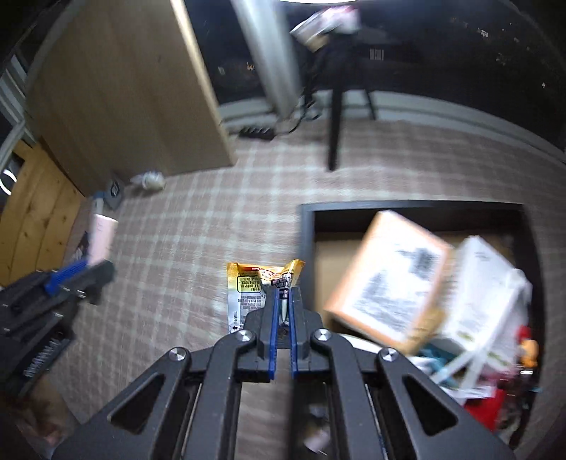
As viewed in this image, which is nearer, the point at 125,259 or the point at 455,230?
the point at 455,230

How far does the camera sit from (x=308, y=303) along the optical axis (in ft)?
0.596

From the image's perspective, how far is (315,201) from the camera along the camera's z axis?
0.889 ft

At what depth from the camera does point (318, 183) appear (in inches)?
11.06

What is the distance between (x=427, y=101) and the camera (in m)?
0.286

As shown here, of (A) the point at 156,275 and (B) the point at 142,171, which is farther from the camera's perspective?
(B) the point at 142,171

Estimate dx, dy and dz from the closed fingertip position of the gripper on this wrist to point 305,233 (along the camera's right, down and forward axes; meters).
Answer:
(0.019, -0.038, 0.077)

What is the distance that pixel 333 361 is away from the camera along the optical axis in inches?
2.53

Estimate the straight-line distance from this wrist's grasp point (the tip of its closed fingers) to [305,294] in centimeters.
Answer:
6.1

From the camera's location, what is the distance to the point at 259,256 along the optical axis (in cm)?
25.7

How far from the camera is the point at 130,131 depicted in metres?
0.275

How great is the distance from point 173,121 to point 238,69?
15.8 centimetres

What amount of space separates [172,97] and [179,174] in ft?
0.499

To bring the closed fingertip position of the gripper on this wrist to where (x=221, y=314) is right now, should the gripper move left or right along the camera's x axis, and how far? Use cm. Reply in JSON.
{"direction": "left", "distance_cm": 7.4}

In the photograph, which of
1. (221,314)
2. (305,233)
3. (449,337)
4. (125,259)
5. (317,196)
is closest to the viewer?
(449,337)

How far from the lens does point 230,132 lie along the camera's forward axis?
0.367 meters

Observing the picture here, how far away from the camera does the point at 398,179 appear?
25.8cm

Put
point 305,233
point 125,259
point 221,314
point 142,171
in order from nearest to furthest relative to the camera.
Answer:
point 305,233 → point 221,314 → point 125,259 → point 142,171

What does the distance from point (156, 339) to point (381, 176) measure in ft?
1.247

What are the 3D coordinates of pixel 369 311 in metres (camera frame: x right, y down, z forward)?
(0.070, 0.062, 0.161)

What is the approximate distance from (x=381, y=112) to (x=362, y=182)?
167 mm

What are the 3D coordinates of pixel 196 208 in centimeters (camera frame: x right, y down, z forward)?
(-13.2, -4.1, 31.1)

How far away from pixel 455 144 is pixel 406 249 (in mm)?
263

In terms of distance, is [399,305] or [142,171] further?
[142,171]

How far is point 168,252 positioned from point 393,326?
299 mm

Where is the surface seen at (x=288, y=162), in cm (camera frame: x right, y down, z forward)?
(0.7, -10.5, 30.6)

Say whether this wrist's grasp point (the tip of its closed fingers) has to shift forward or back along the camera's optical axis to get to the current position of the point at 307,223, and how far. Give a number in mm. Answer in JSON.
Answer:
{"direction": "forward", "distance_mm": 81}
